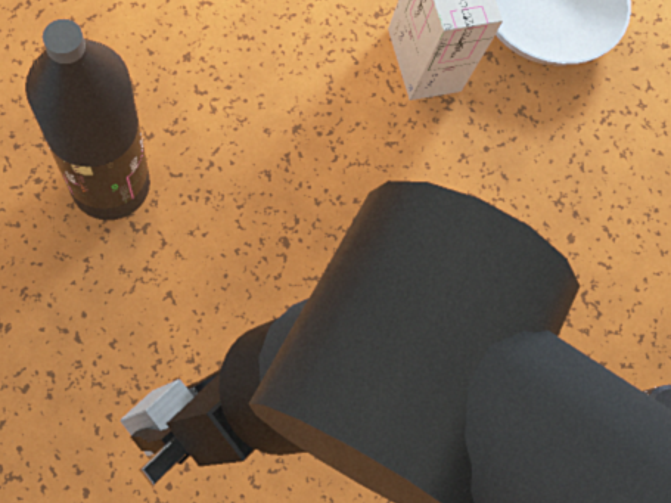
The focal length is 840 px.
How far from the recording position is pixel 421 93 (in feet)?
3.193

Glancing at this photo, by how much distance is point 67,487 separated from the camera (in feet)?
2.670

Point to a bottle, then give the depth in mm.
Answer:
[89,121], 669 mm

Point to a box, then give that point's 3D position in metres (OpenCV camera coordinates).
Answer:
[443,19], at (0.108, -0.234, 0.840)

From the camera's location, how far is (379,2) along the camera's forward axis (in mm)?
1018

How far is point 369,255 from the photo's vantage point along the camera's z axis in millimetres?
332

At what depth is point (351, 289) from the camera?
0.327 meters

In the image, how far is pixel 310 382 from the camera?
1.020 ft
